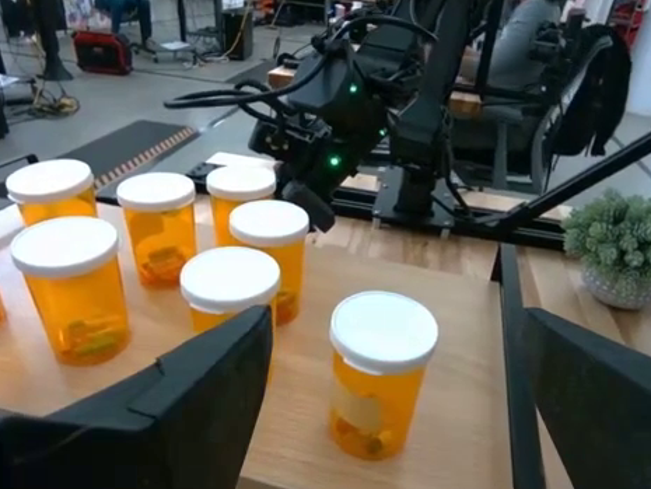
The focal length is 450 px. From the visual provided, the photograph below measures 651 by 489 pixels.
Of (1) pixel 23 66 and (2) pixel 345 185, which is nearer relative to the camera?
(2) pixel 345 185

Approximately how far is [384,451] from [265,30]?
19.276ft

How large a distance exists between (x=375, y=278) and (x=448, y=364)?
9.4 cm

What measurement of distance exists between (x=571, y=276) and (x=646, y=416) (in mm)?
629

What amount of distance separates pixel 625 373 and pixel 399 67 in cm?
41.0

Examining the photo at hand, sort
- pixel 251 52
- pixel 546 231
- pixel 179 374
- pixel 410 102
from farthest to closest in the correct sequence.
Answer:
pixel 251 52, pixel 546 231, pixel 410 102, pixel 179 374

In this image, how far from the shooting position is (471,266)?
0.62 m

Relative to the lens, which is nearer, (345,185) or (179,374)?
(179,374)

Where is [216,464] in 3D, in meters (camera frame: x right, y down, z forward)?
(-0.018, 0.037, 0.076)

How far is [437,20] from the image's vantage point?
0.43 meters

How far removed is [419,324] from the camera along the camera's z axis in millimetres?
189

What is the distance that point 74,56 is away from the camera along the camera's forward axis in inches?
168.29

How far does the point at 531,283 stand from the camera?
59.5cm

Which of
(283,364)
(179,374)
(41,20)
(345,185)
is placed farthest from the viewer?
(41,20)

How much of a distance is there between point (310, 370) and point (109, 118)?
12.175ft

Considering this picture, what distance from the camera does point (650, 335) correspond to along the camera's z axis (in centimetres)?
51.4

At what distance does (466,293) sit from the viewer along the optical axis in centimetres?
32.5

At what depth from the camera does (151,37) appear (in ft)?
15.86

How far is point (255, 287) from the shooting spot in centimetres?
20.7

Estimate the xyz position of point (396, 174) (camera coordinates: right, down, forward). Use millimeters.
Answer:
(130, -126, 811)

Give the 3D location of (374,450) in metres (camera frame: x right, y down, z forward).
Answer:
(0.023, 0.094, 0.204)

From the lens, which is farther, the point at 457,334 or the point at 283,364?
the point at 457,334
